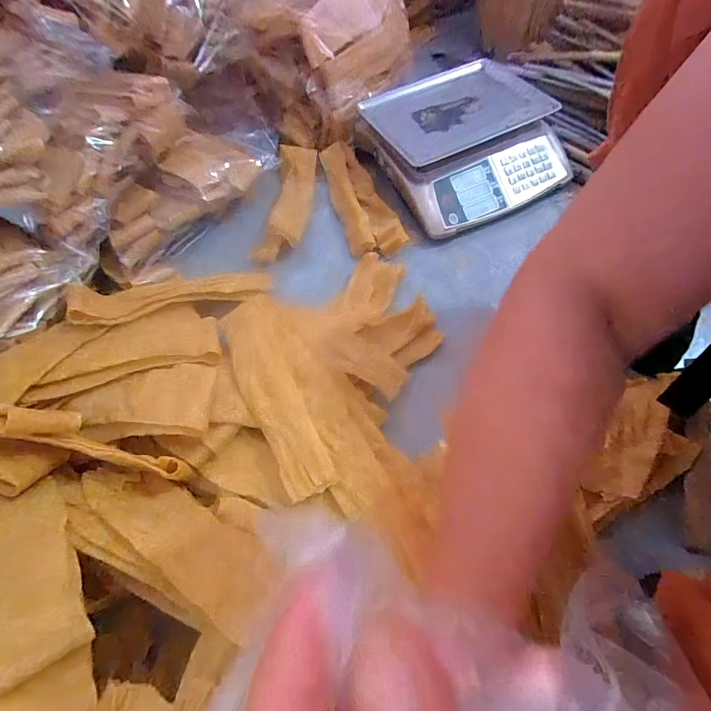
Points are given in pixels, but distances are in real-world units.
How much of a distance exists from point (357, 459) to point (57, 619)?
1.026ft

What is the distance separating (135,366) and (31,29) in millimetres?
523

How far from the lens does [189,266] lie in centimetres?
72.7

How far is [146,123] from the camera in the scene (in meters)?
0.639

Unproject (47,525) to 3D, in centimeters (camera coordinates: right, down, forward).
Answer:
(-32.7, 18.0, 40.0)

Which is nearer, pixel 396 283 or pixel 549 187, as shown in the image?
pixel 396 283

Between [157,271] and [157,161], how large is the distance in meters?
0.199

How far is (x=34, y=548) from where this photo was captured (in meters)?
0.376

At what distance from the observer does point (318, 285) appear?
0.690 metres

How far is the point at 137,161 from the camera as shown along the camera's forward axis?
64.9 cm

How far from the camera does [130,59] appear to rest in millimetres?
734

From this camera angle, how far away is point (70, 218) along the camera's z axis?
1.925 ft

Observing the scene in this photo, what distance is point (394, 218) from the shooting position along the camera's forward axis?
2.363ft

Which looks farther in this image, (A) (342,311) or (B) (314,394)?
(A) (342,311)

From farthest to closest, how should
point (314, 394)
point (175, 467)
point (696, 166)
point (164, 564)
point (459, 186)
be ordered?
point (459, 186) → point (314, 394) → point (175, 467) → point (164, 564) → point (696, 166)

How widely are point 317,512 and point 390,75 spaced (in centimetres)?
95.4

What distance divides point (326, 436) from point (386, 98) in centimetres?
70.8

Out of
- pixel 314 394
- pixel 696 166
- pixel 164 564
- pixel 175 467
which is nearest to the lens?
pixel 696 166

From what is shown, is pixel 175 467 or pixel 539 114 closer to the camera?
pixel 175 467

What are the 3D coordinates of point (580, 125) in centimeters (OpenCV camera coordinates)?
(45.4, -46.3, 75.9)

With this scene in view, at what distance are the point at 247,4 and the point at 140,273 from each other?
1.977 feet

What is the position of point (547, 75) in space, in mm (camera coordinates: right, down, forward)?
(417, -607, 817)

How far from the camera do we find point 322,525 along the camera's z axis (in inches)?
17.01
